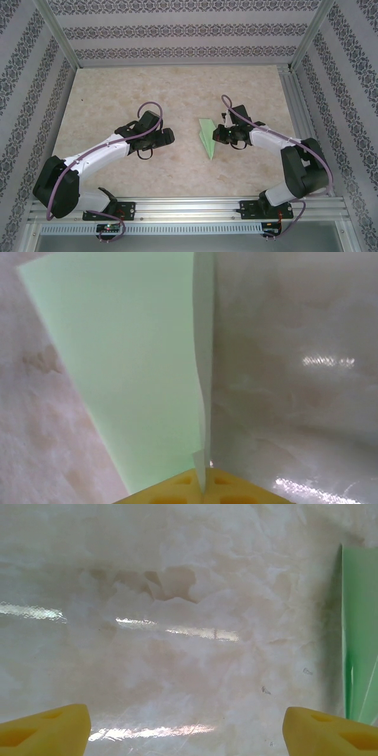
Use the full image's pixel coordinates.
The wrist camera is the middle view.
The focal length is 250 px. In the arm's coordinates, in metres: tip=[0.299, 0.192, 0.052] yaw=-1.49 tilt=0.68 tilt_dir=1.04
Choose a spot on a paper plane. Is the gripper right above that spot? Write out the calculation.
Paper plane: pixel (136, 359)
Spot straight below the gripper: (249, 450)
Error right in the image ≈ -0.077 m
Error up in the image ≈ 0.048 m
Image right, in the arm's axes = (cos(yaw), sin(yaw)) = (cos(-1.49), sin(-1.49)) = (0.081, -0.997)
Image up, in the arm's axes = (-sin(yaw), cos(yaw)) = (0.997, 0.081)
Move = error right × image right + error up × image up = -0.077 × (0.081, -0.997) + 0.048 × (0.997, 0.081) = (0.042, 0.081) m
Goal = tip + move = (0.299, 0.192) + (0.042, 0.081) = (0.341, 0.273) m
Length of the move = √(0.042² + 0.081²) = 0.091 m
Lined up (within 0.02 m)? 0.091 ≥ 0.02, so no
